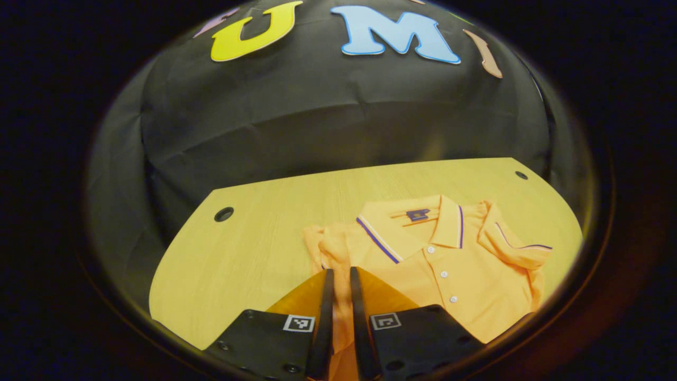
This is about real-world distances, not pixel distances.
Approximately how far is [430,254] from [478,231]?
107mm

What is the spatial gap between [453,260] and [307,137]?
0.447 meters

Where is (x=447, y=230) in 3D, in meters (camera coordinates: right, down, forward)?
(0.162, 0.060, 0.209)

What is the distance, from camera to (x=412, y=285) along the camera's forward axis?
0.153 metres

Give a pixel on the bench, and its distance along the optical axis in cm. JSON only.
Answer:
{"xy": [254, 249], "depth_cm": 23.7}

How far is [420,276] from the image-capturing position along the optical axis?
0.161 m

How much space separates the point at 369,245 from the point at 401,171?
0.262 metres

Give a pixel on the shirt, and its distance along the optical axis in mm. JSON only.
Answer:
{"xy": [460, 264], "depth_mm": 157}

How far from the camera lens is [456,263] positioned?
16.0 centimetres

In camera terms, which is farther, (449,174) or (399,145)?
(399,145)

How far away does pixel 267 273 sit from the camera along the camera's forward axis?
0.643ft

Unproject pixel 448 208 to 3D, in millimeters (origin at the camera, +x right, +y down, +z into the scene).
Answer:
(186, 26, 241)

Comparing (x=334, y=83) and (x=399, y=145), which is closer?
(x=334, y=83)

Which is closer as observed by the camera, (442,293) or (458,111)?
(442,293)

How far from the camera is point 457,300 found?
0.382ft

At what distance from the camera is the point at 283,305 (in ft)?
0.262

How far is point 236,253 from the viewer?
8.97 inches

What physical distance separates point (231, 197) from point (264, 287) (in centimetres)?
31.5

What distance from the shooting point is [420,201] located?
0.275 metres
